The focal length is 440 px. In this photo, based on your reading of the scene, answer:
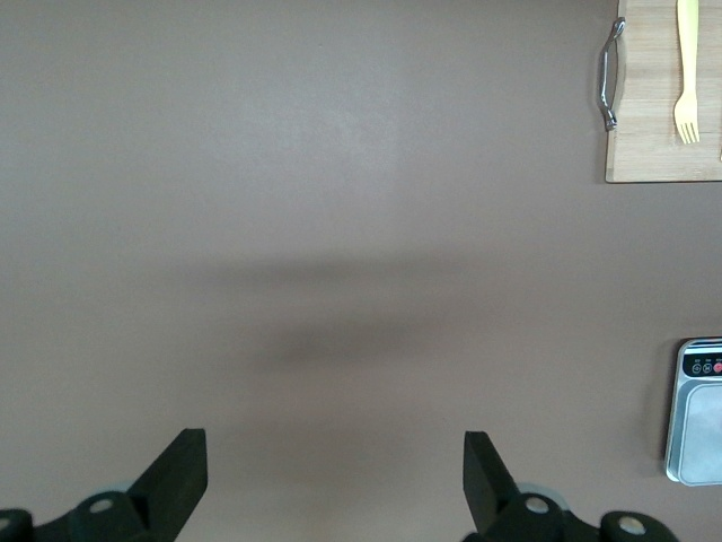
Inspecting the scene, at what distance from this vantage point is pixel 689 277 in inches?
21.61

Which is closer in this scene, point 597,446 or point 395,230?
point 395,230

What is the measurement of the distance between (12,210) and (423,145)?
461 mm

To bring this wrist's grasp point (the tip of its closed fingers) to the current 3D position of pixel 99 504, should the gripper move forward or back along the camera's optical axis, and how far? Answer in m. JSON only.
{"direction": "back", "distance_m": 0.061}

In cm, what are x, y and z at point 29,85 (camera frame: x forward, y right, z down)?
(45.4, -35.0, -19.9)

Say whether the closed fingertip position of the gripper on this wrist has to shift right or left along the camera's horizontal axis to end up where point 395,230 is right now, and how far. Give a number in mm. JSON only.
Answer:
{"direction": "right", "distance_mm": 46}

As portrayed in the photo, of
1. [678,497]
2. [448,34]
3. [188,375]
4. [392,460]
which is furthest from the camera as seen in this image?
[678,497]

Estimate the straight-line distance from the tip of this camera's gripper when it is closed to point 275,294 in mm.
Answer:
367

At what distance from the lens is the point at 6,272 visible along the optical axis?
491mm

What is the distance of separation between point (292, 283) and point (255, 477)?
0.26 metres

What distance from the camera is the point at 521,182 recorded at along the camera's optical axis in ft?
1.67

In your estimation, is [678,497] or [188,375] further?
[678,497]

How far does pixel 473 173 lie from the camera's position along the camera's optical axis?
1.654 ft

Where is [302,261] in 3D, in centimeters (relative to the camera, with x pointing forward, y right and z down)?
(51.1, -7.2, -1.7)

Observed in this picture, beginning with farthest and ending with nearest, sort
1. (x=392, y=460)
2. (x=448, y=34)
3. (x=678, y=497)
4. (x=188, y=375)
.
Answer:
(x=678, y=497) > (x=392, y=460) > (x=188, y=375) > (x=448, y=34)

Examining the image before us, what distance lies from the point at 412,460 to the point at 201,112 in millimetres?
494

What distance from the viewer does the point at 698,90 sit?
494mm

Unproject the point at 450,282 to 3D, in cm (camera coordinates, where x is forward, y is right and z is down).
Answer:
(52.9, 10.4, 0.8)

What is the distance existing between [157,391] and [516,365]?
0.45 metres

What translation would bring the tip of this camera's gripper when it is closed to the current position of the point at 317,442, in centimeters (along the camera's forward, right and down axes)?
(39.4, -5.0, 15.0)

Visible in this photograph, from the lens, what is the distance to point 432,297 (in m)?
0.53

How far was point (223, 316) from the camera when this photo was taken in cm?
51.8

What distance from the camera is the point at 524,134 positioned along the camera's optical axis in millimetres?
500

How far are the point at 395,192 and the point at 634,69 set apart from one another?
303mm

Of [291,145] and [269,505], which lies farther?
[269,505]

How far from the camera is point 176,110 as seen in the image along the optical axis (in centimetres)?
46.9

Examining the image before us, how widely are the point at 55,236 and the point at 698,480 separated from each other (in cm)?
85.3
